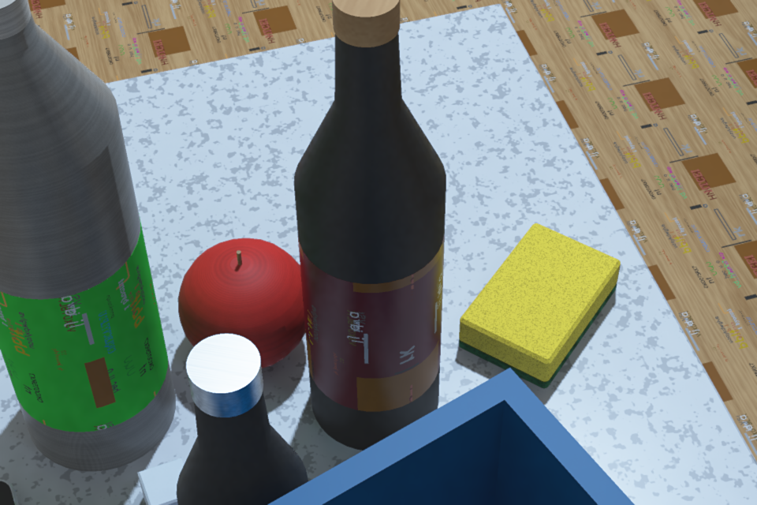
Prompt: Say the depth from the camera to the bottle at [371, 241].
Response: By my estimate, the bottle at [371, 241] is 690mm from the camera.

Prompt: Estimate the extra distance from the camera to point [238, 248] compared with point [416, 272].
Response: From the camera, point [238, 248] is more distant than point [416, 272] by 116mm.

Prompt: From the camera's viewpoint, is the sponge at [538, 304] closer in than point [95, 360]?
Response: nope

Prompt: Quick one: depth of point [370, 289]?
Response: Relative to the camera, point [370, 289] sits at a depth of 717mm.

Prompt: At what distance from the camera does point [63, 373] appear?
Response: Looking through the camera, point [63, 373] is about 749mm away.

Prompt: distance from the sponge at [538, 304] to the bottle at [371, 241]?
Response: Going straight from the sponge at [538, 304] to the bottle at [371, 241] covers 202mm.

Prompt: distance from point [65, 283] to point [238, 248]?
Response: Point [238, 248] lies at a distance from point [65, 283] of about 155mm.

